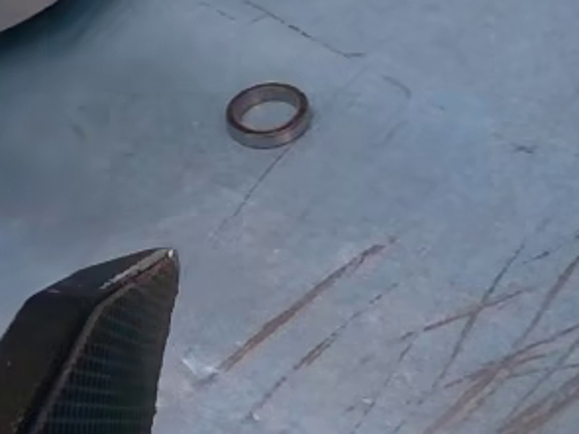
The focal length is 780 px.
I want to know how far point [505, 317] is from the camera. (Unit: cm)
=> Approximately 14.8 cm.
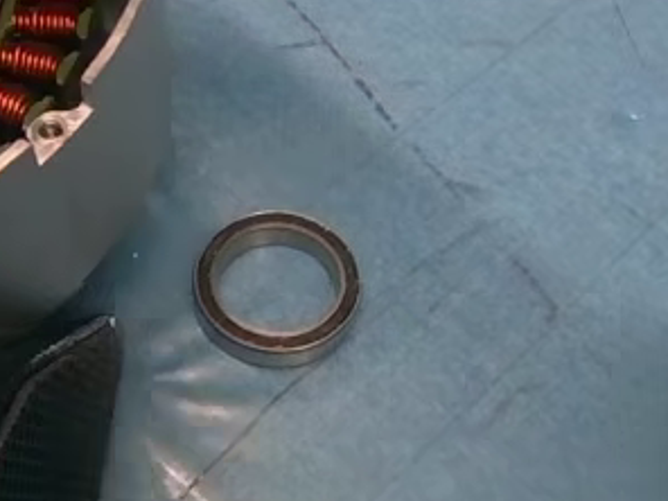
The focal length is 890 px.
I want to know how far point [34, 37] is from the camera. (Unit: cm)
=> Approximately 9.4 cm.
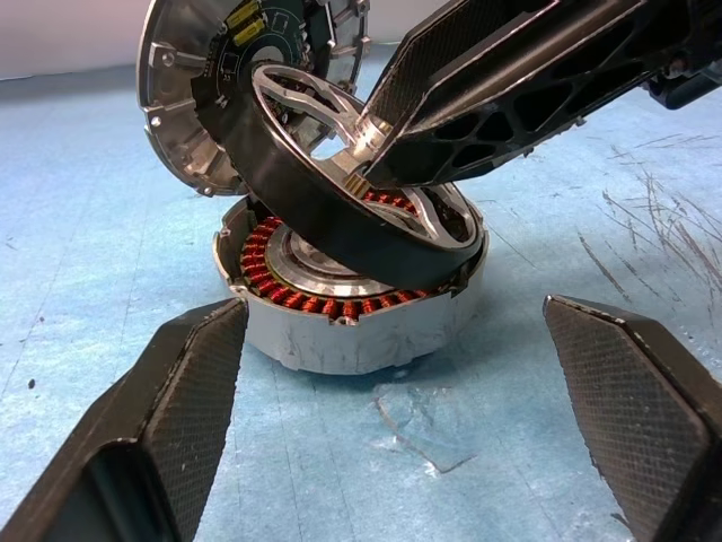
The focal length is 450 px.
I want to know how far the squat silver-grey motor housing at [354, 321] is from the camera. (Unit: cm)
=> Approximately 13.8 cm.
